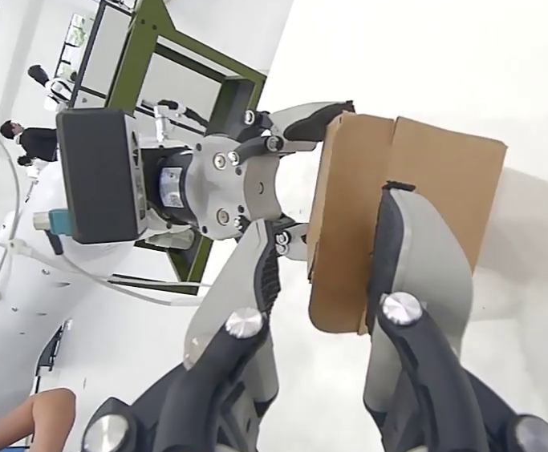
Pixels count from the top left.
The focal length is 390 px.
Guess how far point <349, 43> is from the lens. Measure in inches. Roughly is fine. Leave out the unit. 16
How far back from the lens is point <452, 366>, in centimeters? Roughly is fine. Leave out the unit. 7
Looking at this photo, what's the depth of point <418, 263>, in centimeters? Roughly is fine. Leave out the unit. 10
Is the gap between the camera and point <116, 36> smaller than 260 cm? Yes
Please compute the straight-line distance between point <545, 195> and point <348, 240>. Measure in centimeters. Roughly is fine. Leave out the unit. 14
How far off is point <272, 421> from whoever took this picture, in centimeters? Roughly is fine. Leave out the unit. 41
